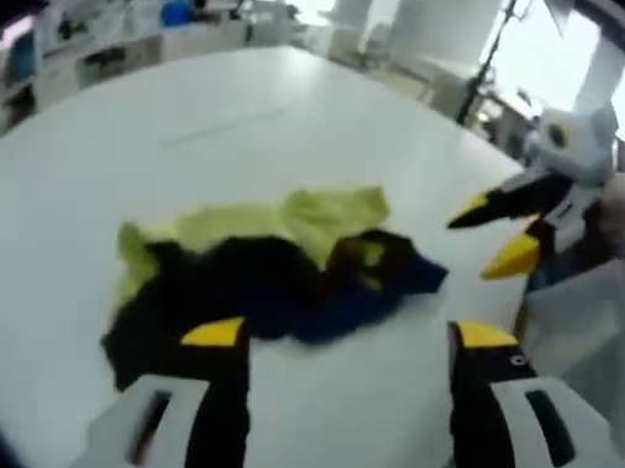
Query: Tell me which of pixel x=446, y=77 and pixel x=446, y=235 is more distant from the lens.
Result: pixel x=446, y=77
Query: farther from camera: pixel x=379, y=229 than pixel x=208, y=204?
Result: No
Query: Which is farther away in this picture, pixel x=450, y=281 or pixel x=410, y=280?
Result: pixel x=450, y=281
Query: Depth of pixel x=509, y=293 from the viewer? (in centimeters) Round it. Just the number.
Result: 29
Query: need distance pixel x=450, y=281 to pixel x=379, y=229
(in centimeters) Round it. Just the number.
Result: 13
